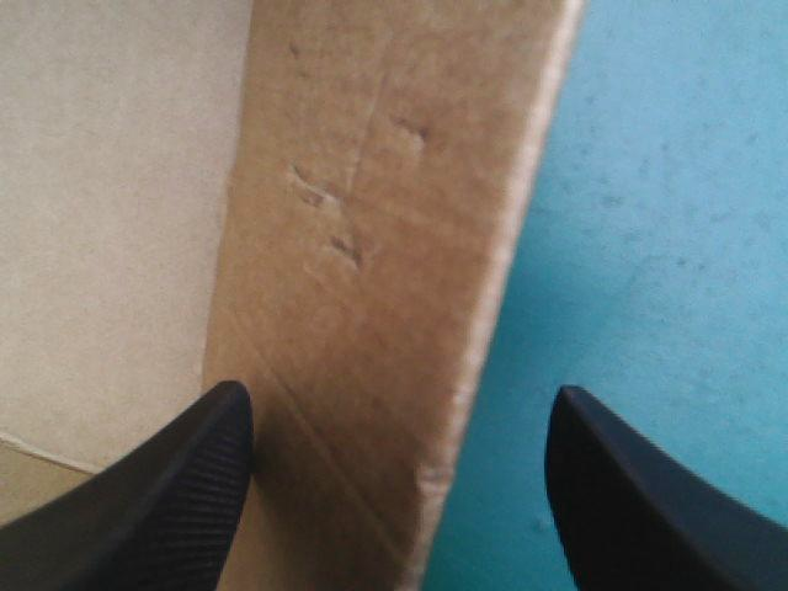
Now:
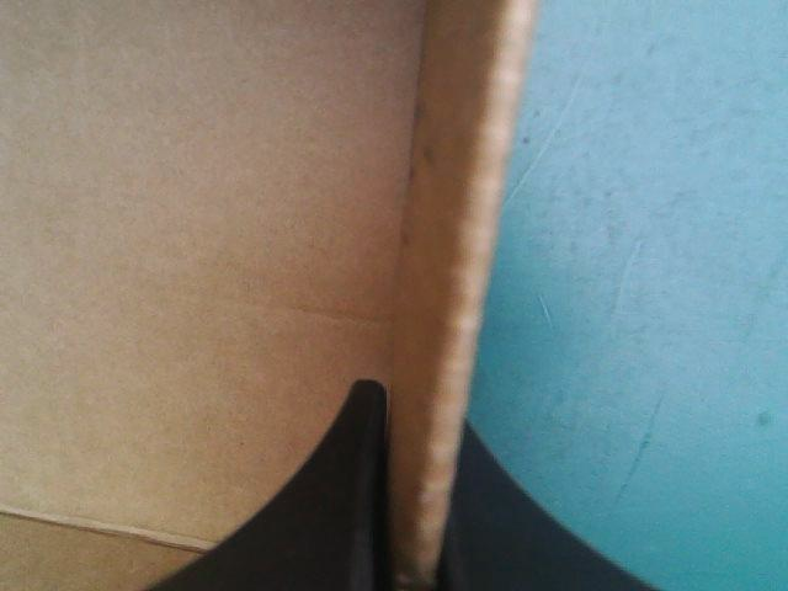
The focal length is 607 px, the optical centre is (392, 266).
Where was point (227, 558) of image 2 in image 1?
on the gripper
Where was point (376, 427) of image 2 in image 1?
on the gripper
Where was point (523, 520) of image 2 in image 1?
on the gripper
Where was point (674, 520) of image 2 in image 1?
out of view
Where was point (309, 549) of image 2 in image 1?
on the gripper
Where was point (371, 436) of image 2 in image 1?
on the gripper
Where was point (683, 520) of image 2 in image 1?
out of view
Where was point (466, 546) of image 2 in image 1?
on the gripper
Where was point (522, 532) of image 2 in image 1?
on the gripper
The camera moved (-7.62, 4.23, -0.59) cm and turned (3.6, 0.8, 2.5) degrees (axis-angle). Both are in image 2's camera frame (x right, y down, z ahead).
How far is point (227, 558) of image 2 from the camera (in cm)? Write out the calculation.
Match in image 1: it moves with the camera, so can't triangulate
Depth by eye: about 6.4 cm
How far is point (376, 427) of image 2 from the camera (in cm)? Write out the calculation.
Match in image 1: it moves with the camera, so can't triangulate
Depth by eye: about 9.9 cm
